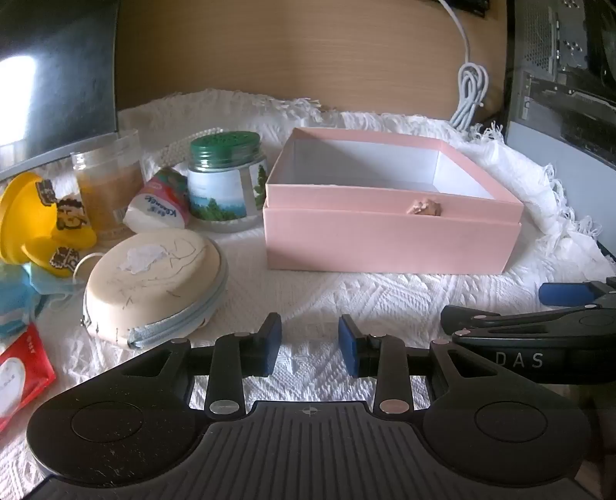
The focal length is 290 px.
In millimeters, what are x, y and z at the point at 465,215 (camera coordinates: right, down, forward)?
(108, -28, 180)

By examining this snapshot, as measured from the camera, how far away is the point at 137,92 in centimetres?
32.8

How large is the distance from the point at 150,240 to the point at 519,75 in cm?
49.7

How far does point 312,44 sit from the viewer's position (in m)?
0.330

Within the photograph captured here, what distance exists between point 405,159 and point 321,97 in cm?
15.4

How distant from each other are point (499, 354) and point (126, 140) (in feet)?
0.976

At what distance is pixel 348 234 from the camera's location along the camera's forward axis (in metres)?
0.191

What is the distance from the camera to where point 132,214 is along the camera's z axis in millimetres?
203

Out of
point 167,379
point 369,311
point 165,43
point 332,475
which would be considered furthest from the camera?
point 165,43

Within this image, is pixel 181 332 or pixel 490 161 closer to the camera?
pixel 181 332

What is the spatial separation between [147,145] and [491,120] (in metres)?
0.509

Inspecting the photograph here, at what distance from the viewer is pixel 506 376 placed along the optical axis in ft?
0.210

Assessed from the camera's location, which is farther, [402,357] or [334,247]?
[334,247]

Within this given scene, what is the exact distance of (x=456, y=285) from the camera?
0.645ft

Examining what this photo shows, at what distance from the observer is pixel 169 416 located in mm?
53

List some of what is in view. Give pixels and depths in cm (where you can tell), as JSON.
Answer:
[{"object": "small tissue pack", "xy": [159, 207], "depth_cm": 21.9}, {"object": "open pink box", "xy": [389, 247], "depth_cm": 19.5}, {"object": "yellow toy", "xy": [42, 222]}, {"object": "green-lidded jar", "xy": [225, 181], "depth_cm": 22.3}, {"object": "small beige bow", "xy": [422, 207], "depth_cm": 17.7}, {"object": "red packet", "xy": [21, 370]}]

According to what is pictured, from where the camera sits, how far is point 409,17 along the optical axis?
0.990 ft

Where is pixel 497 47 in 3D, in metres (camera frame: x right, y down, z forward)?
(0.321, -0.355, 0.314)
